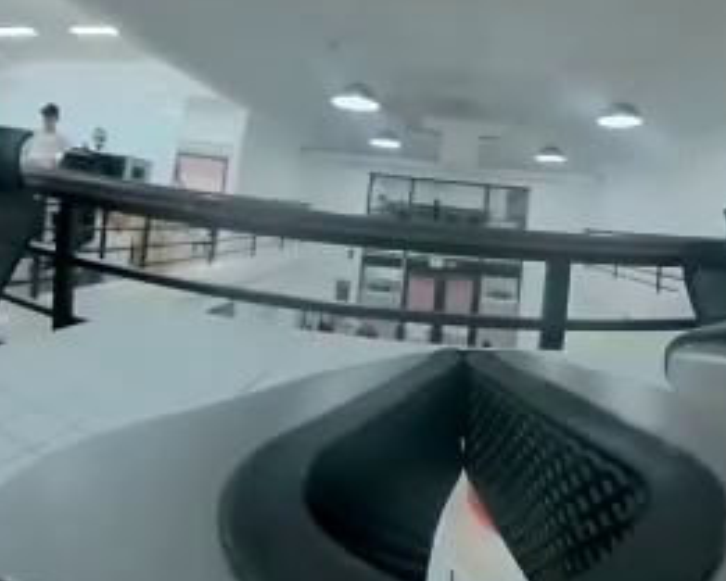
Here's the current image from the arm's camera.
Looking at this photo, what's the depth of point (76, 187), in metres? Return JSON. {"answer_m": 1.145}
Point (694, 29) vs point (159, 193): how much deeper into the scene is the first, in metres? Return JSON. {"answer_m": 1.784}
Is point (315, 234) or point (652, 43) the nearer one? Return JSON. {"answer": "point (315, 234)"}
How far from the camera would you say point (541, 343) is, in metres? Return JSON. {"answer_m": 1.060}
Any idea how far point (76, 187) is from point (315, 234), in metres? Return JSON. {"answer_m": 0.735}
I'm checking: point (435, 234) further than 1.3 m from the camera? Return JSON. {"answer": false}
